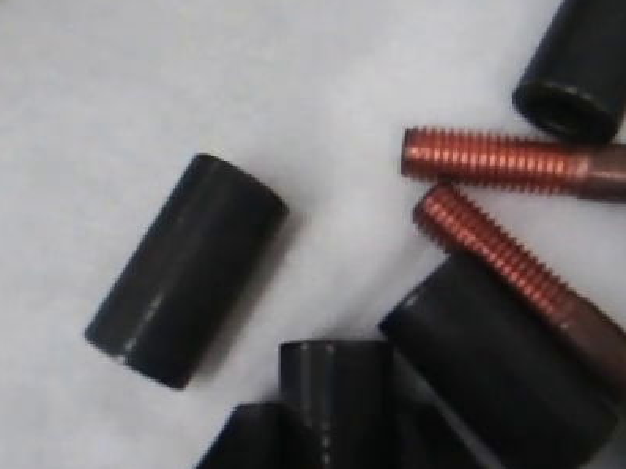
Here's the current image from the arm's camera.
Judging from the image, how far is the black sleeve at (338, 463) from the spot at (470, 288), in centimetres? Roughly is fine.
3 cm
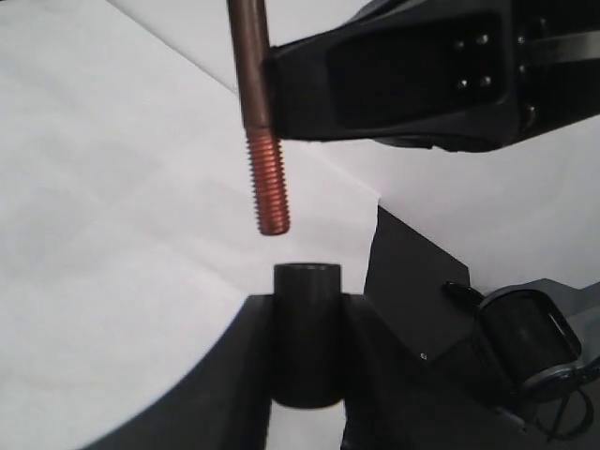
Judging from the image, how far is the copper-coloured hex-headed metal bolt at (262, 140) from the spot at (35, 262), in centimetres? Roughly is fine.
32 cm
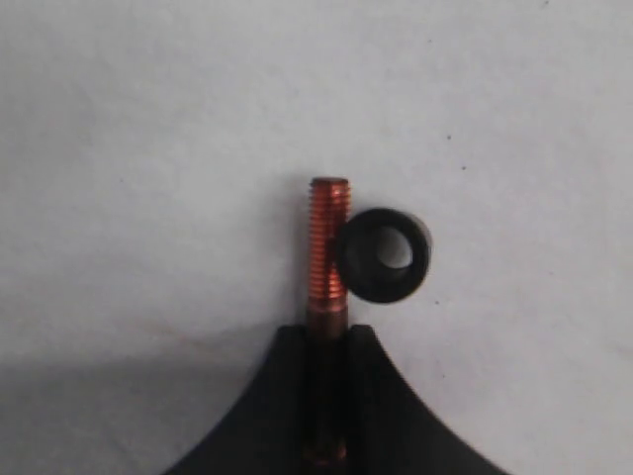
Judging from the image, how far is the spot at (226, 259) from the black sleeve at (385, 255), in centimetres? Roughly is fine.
4 cm
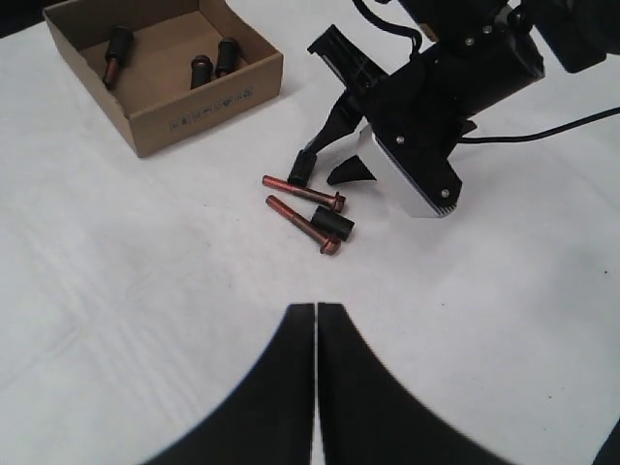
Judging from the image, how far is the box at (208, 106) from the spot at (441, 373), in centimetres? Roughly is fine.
29 cm
